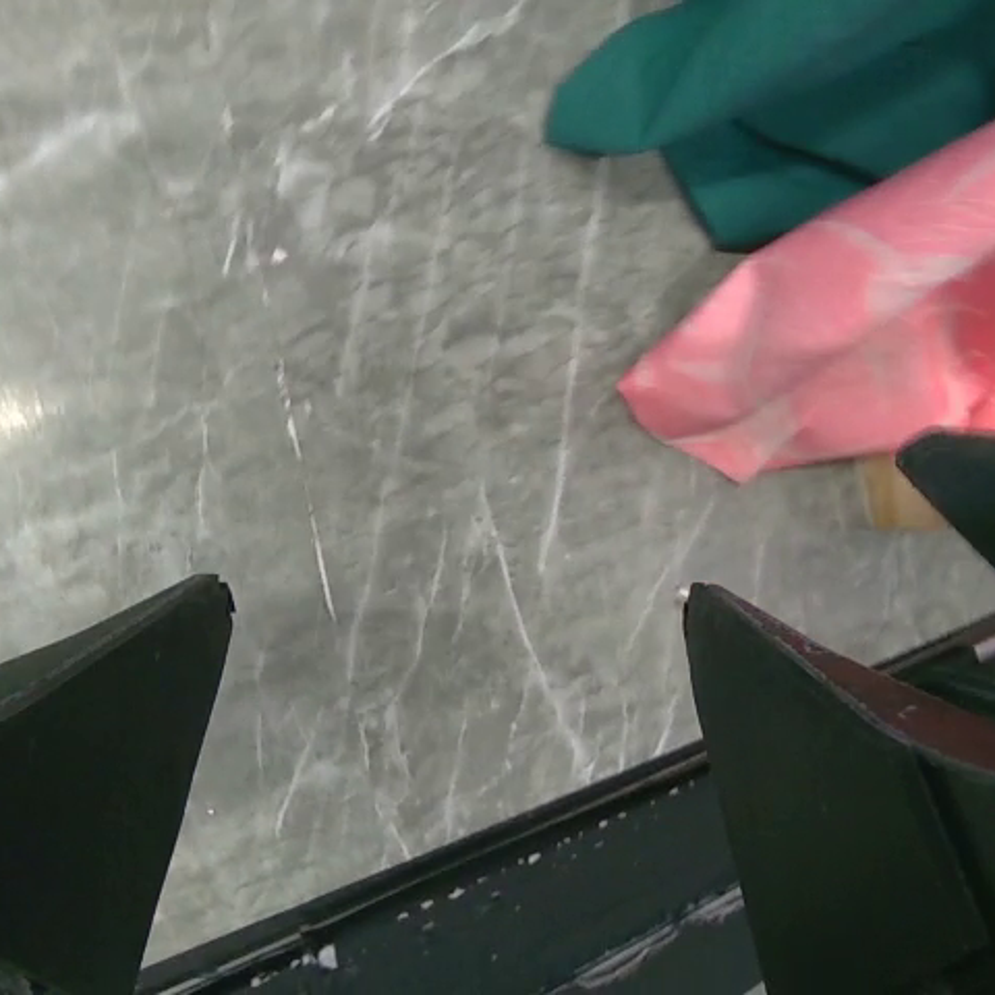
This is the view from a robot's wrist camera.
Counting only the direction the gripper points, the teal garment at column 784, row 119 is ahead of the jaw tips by 0.301 metres.
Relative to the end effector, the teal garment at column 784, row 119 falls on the right.
